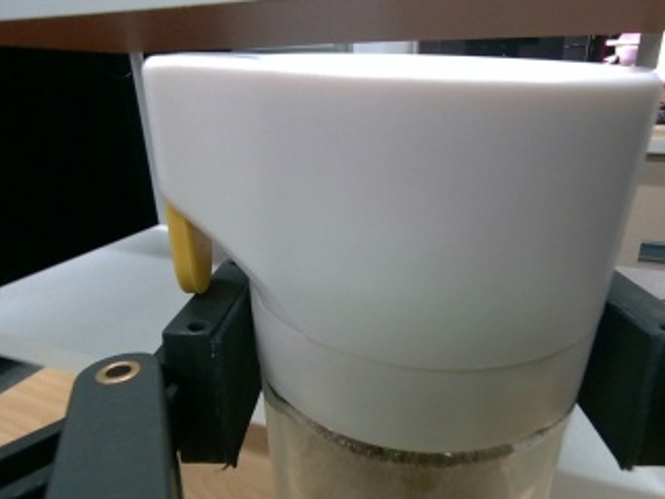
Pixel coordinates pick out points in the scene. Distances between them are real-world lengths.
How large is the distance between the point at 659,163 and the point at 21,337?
4.546 ft

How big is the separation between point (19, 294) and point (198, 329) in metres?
0.313

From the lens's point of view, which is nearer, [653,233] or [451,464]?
[451,464]

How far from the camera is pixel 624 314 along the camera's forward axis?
2.70 inches

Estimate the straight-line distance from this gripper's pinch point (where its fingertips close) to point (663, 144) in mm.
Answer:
1326

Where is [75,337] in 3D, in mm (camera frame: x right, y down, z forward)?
(-139, 48, 258)

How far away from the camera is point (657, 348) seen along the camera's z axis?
62mm

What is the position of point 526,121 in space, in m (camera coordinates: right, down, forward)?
(0.019, -0.013, 0.043)

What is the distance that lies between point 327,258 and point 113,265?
35.8 centimetres

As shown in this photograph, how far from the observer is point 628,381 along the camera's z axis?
0.067 m

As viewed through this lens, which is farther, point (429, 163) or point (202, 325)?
point (202, 325)

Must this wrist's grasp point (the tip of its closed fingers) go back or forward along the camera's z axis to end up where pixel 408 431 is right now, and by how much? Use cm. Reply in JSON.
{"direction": "back", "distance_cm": 5.1}

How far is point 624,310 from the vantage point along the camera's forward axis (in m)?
0.069

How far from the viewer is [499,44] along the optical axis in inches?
59.06

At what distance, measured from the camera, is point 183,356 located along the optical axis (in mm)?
69

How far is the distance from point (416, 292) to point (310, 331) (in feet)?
0.054

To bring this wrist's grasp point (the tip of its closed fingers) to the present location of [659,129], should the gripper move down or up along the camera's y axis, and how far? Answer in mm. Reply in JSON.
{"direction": "up", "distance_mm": 334}

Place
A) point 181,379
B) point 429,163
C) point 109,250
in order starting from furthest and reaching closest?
point 109,250 > point 181,379 > point 429,163

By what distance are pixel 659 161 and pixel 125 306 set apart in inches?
52.39

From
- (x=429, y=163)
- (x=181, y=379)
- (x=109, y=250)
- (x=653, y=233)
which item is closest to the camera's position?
(x=429, y=163)

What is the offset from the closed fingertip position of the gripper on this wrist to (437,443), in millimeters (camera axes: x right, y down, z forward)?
(-4, 20, -50)

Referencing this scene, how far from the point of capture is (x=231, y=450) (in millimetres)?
73

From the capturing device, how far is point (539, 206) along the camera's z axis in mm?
47

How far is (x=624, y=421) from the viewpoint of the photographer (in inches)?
2.71

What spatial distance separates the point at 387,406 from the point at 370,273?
20 mm

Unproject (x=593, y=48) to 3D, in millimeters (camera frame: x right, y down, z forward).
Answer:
(838, -645, 1380)
